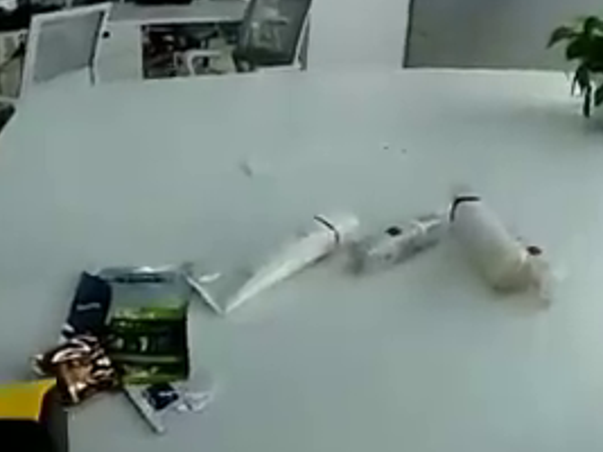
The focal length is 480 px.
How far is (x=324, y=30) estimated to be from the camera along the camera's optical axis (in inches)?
117.98

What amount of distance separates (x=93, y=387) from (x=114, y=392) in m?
0.016

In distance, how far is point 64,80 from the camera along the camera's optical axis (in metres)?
1.714

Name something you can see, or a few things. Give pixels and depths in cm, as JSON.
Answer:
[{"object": "white tube", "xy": [283, 256], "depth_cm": 47.2}, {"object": "larger white bottle", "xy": [493, 242], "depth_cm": 47.5}, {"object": "round white table", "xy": [369, 407], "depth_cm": 33.5}, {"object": "small slim bottle", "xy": [398, 238], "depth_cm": 49.2}]

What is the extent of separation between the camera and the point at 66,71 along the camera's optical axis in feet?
5.648

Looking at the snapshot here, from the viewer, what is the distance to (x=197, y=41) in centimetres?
256.2

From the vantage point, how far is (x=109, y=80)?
2273 mm

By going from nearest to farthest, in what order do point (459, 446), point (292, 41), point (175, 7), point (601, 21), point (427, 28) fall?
point (459, 446) < point (601, 21) < point (292, 41) < point (175, 7) < point (427, 28)

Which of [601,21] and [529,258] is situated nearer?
[529,258]

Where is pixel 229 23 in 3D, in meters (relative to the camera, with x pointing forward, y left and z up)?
(2.462, 0.422, 1.105)

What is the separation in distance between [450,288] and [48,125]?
78.9 centimetres

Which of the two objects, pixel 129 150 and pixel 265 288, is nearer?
pixel 265 288

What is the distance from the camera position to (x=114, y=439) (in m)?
0.298

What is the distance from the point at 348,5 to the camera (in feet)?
9.690

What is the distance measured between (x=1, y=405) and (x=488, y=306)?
0.426m

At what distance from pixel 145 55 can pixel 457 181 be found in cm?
239.5

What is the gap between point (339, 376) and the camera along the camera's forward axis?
14.26 inches

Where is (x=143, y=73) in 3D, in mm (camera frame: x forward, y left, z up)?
(2430, 887, 807)
